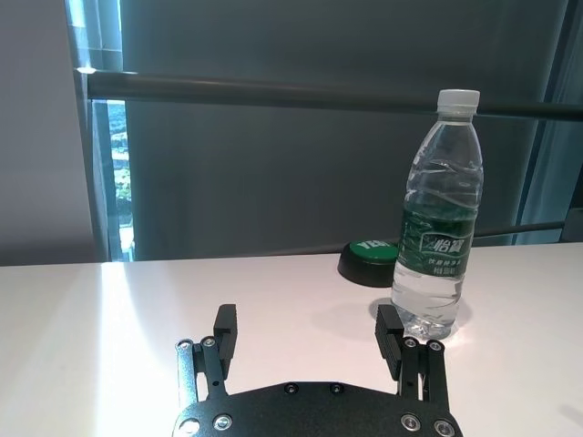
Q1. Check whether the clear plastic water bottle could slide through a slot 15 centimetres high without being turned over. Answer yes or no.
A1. no

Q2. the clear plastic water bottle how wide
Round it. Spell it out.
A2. six centimetres

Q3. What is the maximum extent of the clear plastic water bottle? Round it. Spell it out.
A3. twenty-two centimetres

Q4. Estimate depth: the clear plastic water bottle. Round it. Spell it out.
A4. twenty-nine centimetres

